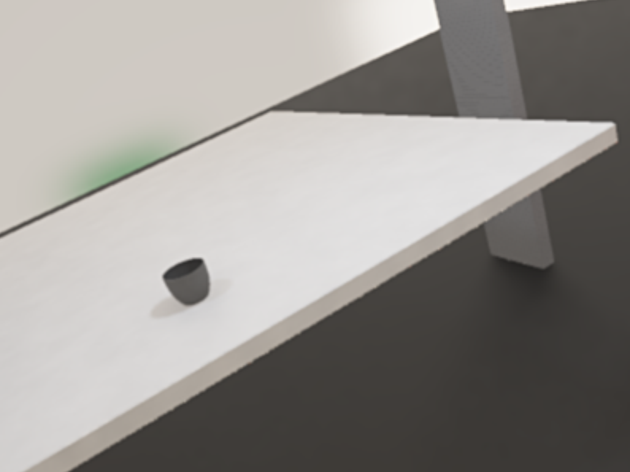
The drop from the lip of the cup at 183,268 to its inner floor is 4.1 centimetres.
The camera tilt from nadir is 68 degrees.
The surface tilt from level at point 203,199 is 0 degrees.
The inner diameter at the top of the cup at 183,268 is 5.8 centimetres.
